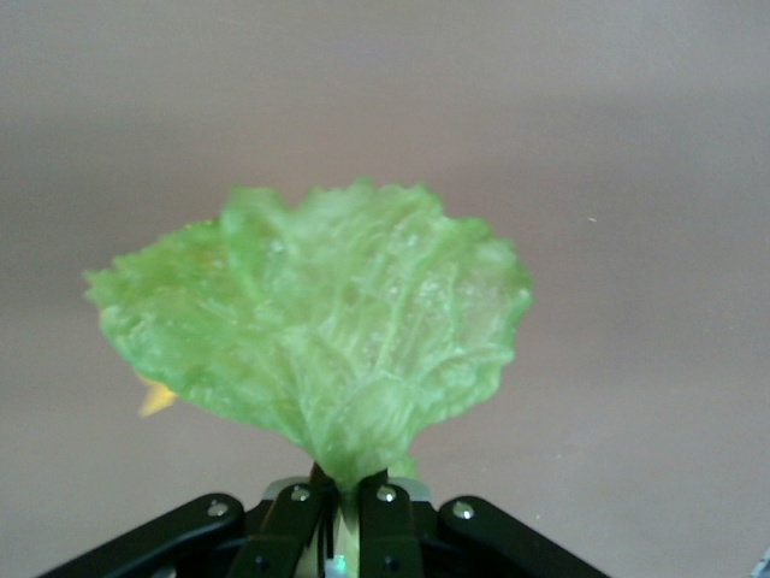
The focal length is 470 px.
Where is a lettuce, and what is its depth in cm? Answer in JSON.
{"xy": [343, 322], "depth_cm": 12.5}
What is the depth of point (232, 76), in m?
0.323
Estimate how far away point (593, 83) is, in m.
0.333
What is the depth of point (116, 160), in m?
0.348
